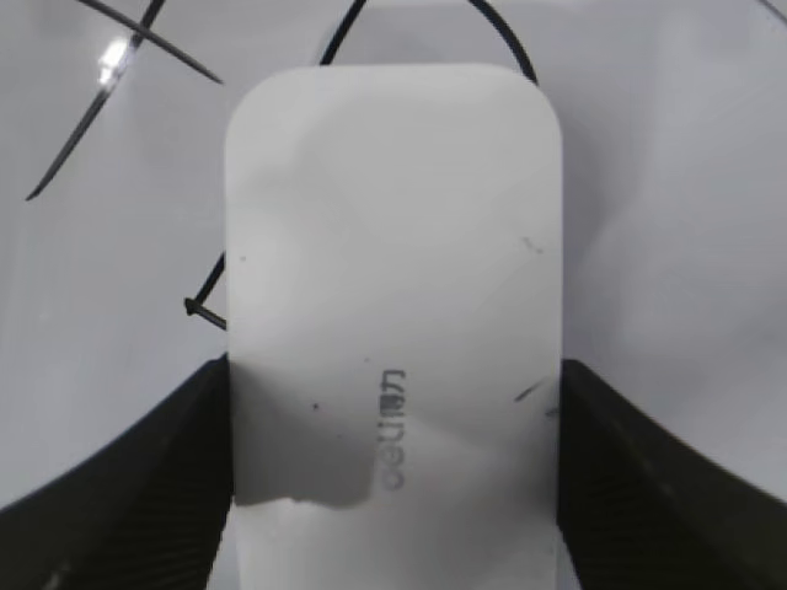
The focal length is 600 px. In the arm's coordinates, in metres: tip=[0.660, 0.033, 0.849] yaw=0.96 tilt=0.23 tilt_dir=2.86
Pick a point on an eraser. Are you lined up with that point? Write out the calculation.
Eraser: at (395, 271)
Going straight down, the gripper lands at: (390, 399)
Offset right in the image ≈ 0.002 m
Offset up in the image ≈ 0.028 m
Image right, in the arm's axes = (cos(yaw), sin(yaw)) = (cos(0.96), sin(0.96)) = (0.574, 0.819)
Image up, in the arm's axes = (-sin(yaw), cos(yaw)) = (-0.819, 0.574)
Move = offset right × image right + offset up × image up = 0.002 × (0.574, 0.819) + 0.028 × (-0.819, 0.574) = (-0.022, 0.018) m
Target = tip + move = (0.660, 0.033) + (-0.022, 0.018) = (0.638, 0.051) m
Length of the move = √((-0.022)² + 0.018²) = 0.028 m
Lined up (within 0.02 m)? 0.028 ≥ 0.02, so no
